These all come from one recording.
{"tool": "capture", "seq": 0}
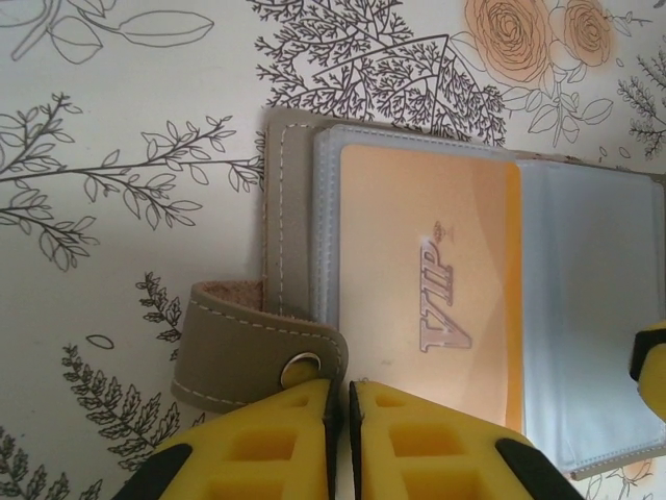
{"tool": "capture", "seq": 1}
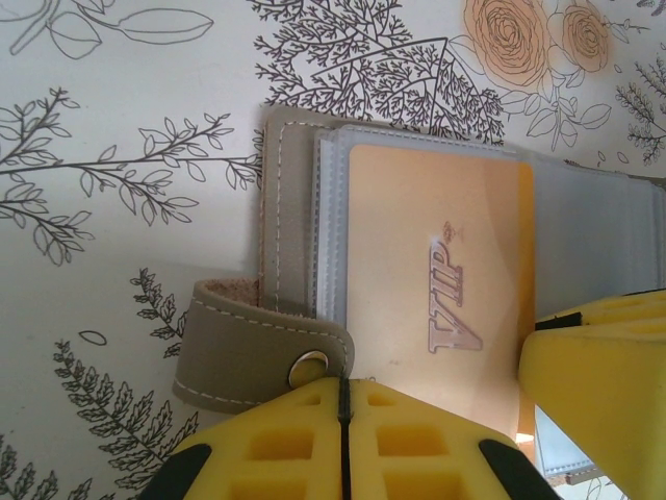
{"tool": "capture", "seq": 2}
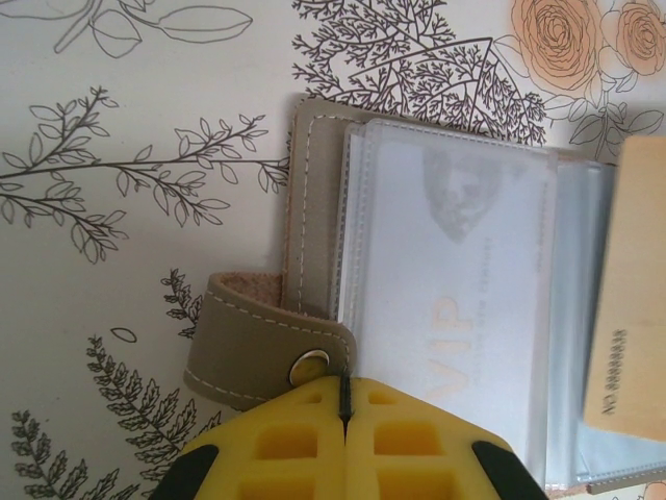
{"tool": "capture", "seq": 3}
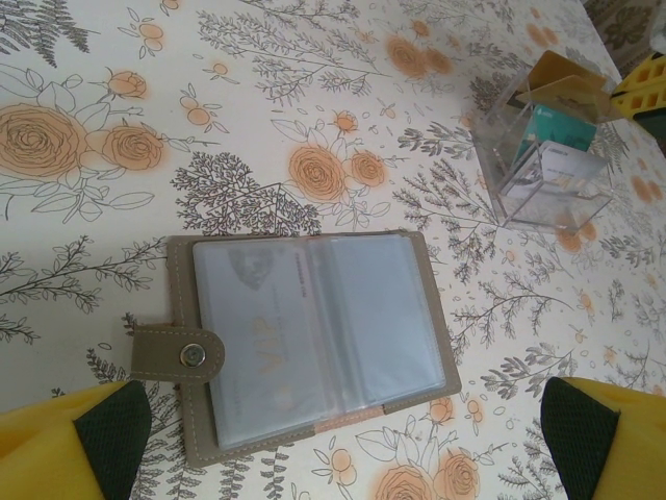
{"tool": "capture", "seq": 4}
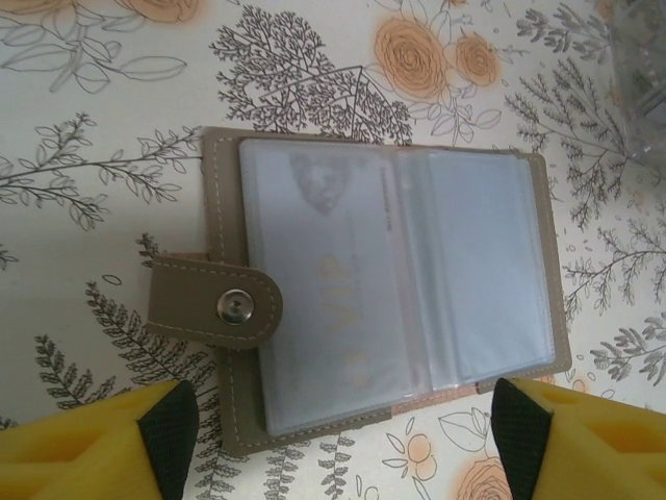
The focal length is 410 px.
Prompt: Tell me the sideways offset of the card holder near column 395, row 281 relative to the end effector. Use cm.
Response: Right 2.0 cm

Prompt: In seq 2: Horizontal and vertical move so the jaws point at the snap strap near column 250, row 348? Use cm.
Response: Left 1.9 cm; up 1.9 cm

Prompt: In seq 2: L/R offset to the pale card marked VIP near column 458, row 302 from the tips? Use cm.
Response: Right 2.9 cm

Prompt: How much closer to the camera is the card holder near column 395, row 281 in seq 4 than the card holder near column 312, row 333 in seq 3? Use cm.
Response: 5.8 cm

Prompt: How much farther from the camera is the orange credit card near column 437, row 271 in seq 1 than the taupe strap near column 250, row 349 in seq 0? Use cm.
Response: 2.4 cm

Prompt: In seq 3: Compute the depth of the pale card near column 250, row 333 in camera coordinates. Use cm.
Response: 19.4 cm

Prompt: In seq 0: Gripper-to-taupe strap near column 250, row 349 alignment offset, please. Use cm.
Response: Left 1.9 cm; up 1.9 cm

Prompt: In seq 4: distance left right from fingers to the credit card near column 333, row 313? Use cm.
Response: Left 0.3 cm

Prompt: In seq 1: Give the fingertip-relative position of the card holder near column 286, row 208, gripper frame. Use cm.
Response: Left 1.4 cm; up 3.8 cm; forward 2.3 cm

